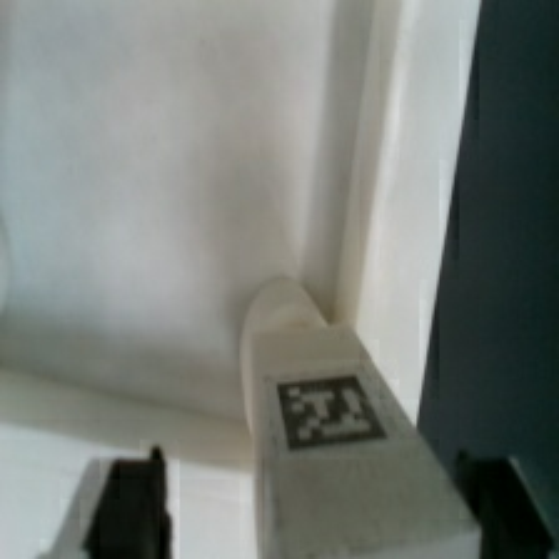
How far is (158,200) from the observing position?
143mm

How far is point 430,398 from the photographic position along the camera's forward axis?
0.172 m

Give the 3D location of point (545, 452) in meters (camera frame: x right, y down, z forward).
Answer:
(0.122, 0.047, 0.185)

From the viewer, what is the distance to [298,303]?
0.132 m

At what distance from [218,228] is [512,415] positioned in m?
0.140

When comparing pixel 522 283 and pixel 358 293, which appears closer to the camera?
pixel 358 293

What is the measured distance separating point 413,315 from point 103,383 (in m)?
0.112

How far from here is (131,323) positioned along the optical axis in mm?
145

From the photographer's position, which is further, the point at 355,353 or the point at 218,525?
the point at 218,525

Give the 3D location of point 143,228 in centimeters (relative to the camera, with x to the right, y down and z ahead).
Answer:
(-5.1, -1.0, 14.3)

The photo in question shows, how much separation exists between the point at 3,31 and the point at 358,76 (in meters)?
0.122

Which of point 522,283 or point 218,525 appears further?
point 522,283

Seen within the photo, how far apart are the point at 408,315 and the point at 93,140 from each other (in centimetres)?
11.4

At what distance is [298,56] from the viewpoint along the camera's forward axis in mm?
146

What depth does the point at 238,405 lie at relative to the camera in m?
0.154

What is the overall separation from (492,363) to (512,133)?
2.21 inches

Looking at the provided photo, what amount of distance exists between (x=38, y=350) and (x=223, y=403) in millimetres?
66

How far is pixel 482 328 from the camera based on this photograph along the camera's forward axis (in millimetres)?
173

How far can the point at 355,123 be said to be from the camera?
151 mm

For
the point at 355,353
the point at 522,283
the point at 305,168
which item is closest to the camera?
the point at 355,353

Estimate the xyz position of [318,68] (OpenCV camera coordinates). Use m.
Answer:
(0.013, -0.043, 0.147)

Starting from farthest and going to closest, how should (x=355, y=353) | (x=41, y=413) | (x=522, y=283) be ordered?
(x=522, y=283) > (x=41, y=413) > (x=355, y=353)

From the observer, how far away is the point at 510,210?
16.9cm
